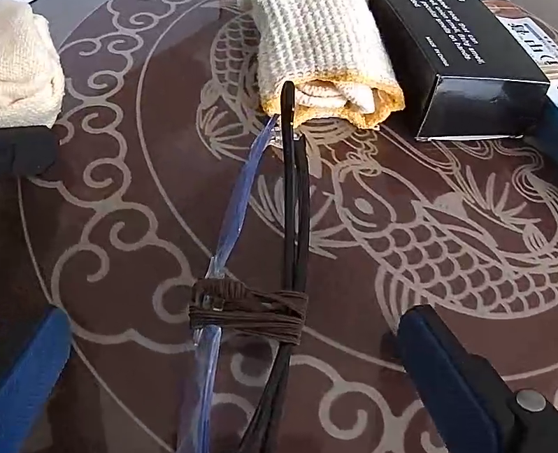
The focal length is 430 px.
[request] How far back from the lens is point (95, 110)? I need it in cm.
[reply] 16.5 centimeters.
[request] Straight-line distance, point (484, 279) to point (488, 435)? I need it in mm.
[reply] 77 millimeters.
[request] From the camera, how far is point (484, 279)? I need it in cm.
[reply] 13.5 centimeters.
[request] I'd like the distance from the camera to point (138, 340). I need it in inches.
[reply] 4.6 inches.
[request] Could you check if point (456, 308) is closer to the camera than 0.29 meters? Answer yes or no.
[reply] Yes.
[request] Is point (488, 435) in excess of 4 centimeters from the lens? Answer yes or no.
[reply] Yes.
